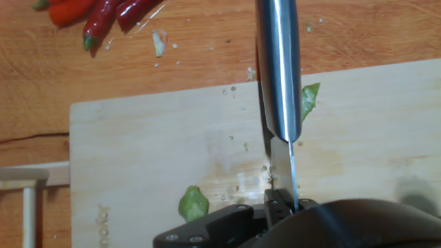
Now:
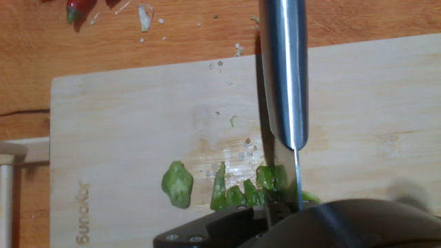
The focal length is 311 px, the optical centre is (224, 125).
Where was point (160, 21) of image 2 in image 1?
[174, 45]
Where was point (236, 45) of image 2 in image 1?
[248, 69]
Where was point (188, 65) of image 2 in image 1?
[202, 90]
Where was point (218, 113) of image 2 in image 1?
[232, 137]
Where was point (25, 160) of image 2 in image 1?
[47, 184]
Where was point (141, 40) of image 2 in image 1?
[156, 65]
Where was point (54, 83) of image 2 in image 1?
[72, 109]
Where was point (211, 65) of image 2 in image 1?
[225, 90]
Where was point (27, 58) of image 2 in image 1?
[46, 82]
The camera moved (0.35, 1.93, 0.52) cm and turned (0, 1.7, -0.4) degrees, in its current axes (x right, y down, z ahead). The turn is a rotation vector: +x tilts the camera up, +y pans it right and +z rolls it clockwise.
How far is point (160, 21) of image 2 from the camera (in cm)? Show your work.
In image 1: (174, 45)
Lens distortion: small
With the camera's turn undone = (174, 45) rotated by (0, -1.7, 0.4) degrees = (165, 44)
Shift in y = 44 − 21 = 23 px
Pixels from centre = 44 − 125 = -81 px
Depth = (focal length × move down − pixels from centre × move ahead) ÷ shift = (311 × 1.93 − (-81) × 0.52) ÷ 23 = (600.23 − (-42.12)) ÷ 23 = 642.35 ÷ 23 = 27.9 cm
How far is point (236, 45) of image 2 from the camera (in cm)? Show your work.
In image 1: (248, 69)
Lens distortion: small
With the camera's turn undone = (248, 69) rotated by (0, -1.7, 0.4) degrees = (239, 69)
Shift in y = 69 − 45 = 24 px
Pixels from centre = 69 − 125 = -56 px
Depth = (focal length × move down − pixels from centre × move ahead) ÷ shift = (311 × 1.93 − (-56) × 0.52) ÷ 24 = (600.23 − (-29.12)) ÷ 24 = 629.35 ÷ 24 = 26.2 cm
